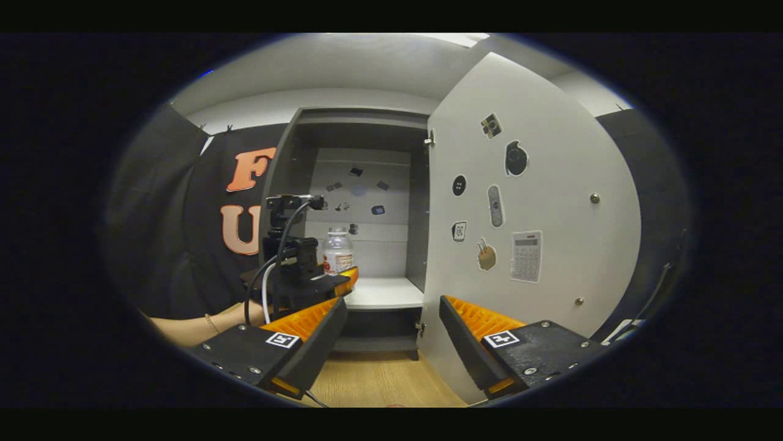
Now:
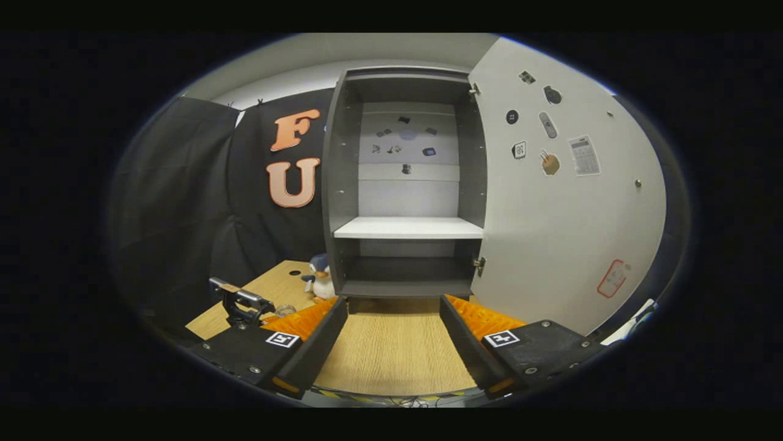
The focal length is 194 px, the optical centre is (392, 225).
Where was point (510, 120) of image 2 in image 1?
[456, 189]
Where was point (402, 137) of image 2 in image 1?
[352, 192]
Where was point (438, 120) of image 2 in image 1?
[392, 173]
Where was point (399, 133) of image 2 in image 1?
[349, 188]
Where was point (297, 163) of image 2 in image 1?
[250, 209]
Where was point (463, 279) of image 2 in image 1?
[410, 336]
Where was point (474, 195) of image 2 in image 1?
[419, 260]
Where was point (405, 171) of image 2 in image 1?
[352, 231]
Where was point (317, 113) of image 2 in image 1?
[274, 156]
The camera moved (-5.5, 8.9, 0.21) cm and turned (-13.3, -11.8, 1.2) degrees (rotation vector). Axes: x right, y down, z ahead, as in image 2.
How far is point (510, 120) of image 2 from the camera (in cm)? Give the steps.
Match in image 1: (456, 189)
Lens distortion: too large to triangulate
Depth ~ 26.9 cm
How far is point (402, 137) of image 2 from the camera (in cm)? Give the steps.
Match in image 1: (352, 192)
Lens distortion: too large to triangulate
Depth ~ 70.9 cm
